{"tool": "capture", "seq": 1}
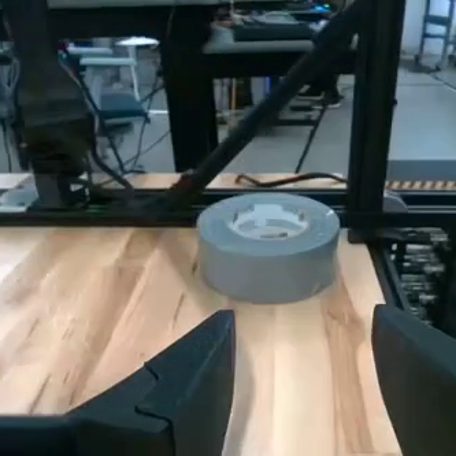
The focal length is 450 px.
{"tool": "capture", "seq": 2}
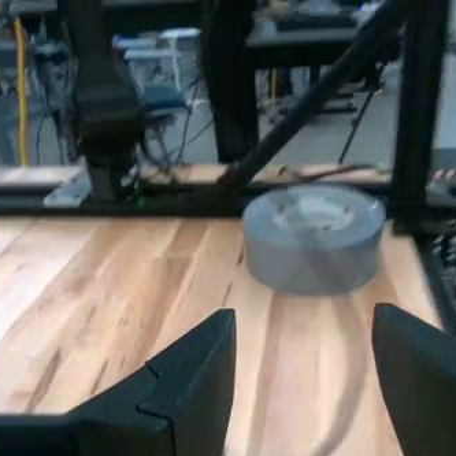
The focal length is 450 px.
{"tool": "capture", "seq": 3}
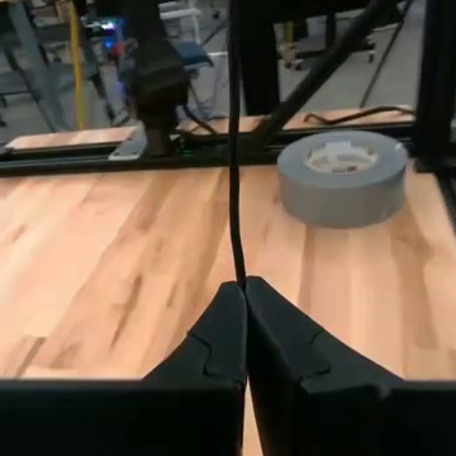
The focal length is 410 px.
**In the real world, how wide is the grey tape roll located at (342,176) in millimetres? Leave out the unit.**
129

